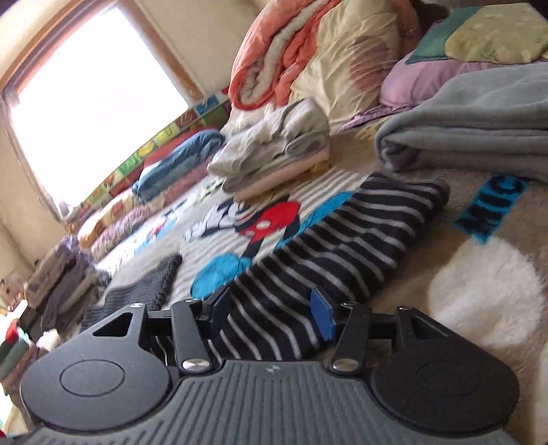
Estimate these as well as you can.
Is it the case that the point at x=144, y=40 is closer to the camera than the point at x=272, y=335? no
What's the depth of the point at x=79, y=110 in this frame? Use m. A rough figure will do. 1.4
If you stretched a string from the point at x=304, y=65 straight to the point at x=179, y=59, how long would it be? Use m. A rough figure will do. 1.3
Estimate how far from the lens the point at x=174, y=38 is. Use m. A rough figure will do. 1.4
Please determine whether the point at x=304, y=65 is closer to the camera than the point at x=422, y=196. no
